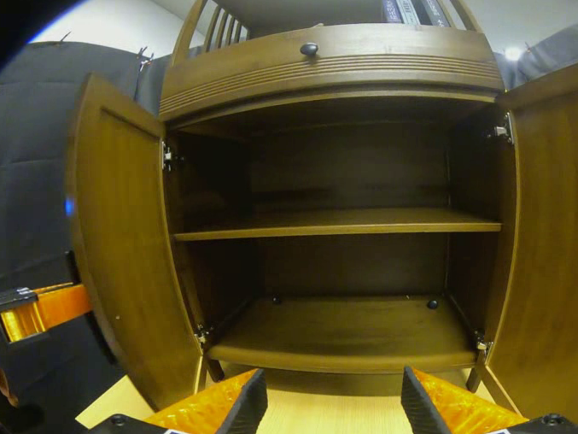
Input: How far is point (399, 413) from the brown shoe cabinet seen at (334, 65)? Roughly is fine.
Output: 26 in
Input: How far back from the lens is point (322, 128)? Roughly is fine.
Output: 27 in
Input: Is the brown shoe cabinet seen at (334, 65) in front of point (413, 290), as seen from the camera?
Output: yes
